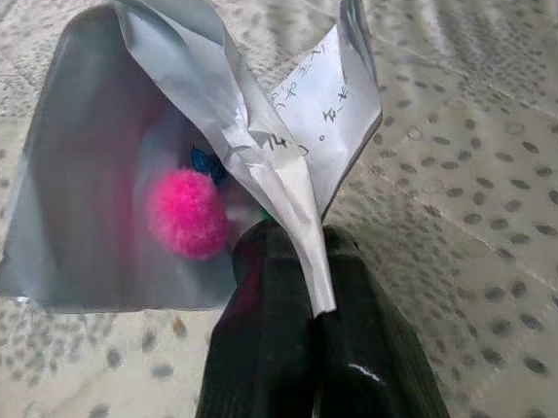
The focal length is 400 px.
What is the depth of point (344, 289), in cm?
6.5
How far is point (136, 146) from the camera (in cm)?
9.1
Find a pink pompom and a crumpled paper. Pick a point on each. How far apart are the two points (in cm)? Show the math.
Pink pompom: pixel (187, 213), depth: about 9.8 cm
Crumpled paper: pixel (248, 121), depth: about 8.4 cm
Difference in the image plane: about 2.5 cm
Depth difference = 9.8 - 8.4 = 1.4 cm
Distance = sqrt(difference in the image plane^2 + depth difference^2) = sqrt(2.5^2 + 1.4^2) = 2.9 cm
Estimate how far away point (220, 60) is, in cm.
8.4
